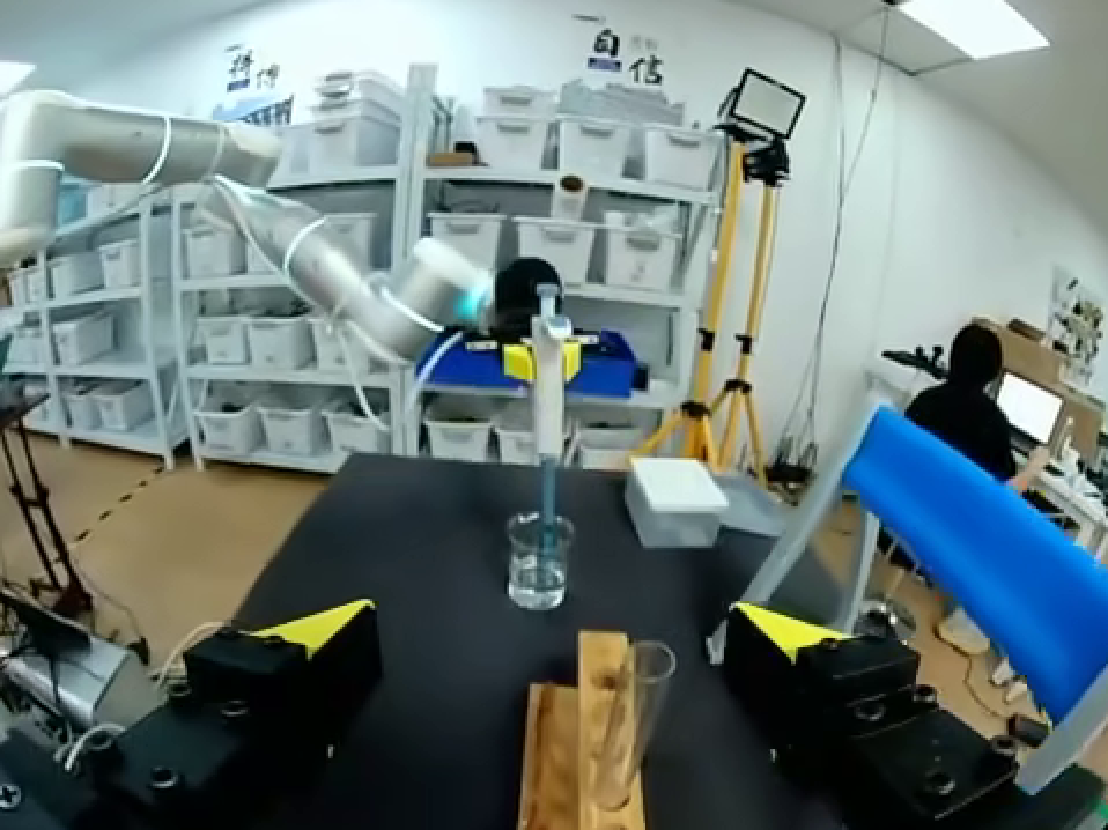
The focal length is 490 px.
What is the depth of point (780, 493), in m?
2.41
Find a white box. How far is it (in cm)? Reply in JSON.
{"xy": [563, 243], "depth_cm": 162.0}
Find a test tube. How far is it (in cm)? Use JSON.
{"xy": [641, 683], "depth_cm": 17.1}
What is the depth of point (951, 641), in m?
1.29
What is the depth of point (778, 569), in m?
0.37
